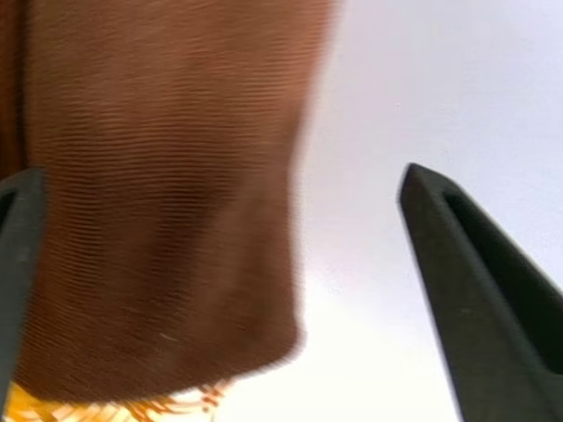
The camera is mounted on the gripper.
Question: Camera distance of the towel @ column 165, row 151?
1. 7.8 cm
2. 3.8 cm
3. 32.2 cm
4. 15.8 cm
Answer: 4

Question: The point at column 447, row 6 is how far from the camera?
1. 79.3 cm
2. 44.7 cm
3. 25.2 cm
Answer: 3

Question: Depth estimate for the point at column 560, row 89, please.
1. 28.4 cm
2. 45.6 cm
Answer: 1

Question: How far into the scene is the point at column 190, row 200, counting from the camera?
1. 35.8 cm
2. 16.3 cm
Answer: 2

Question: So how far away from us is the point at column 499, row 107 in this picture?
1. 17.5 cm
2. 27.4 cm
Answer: 2

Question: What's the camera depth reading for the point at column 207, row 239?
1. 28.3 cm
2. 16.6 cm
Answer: 2

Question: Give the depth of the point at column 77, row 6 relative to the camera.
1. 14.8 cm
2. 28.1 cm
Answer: 1

